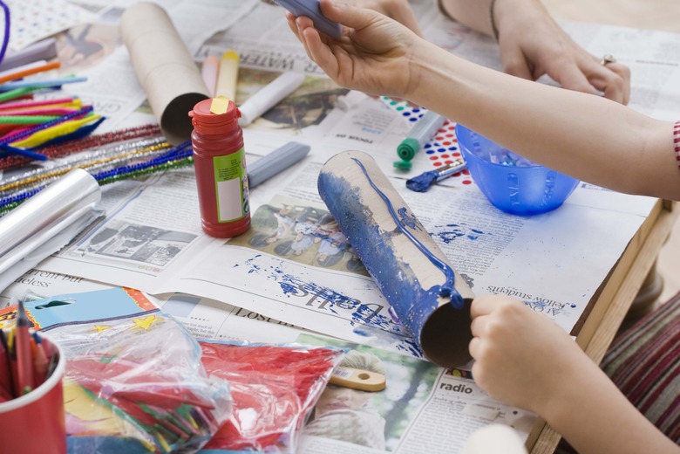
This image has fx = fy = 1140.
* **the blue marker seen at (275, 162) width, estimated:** 0.9 inches
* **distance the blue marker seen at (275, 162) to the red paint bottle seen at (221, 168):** 6.0 inches
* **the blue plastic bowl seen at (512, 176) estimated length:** 4.8 inches
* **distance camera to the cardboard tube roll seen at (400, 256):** 40.3 inches
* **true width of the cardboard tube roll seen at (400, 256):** 2.5 inches
